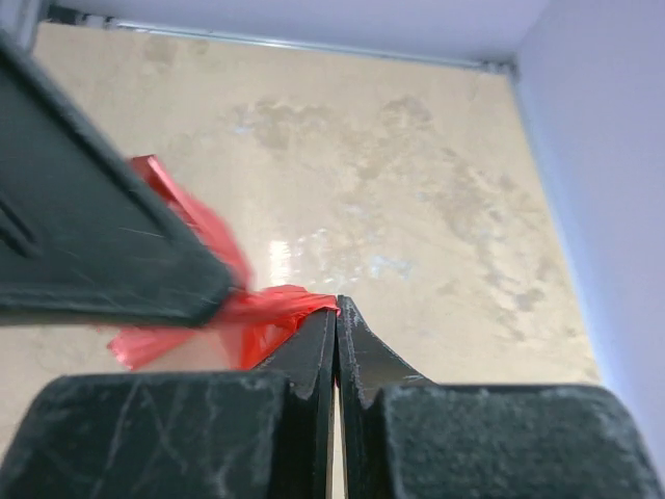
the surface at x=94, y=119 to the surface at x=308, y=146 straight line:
26.5 centimeters
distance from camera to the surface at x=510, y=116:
66.6 centimeters
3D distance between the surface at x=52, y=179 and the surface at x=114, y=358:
38.3 centimeters
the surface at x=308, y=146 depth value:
55.2 centimeters
